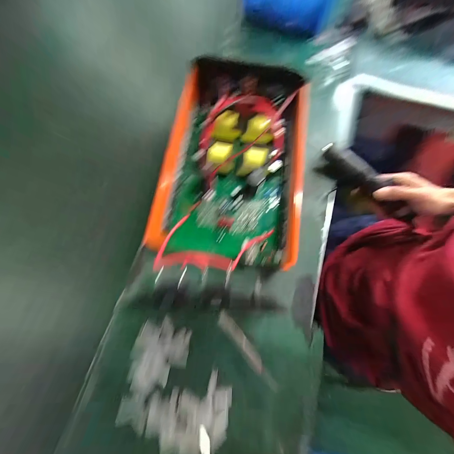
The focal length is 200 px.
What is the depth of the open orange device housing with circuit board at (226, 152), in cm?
30.3
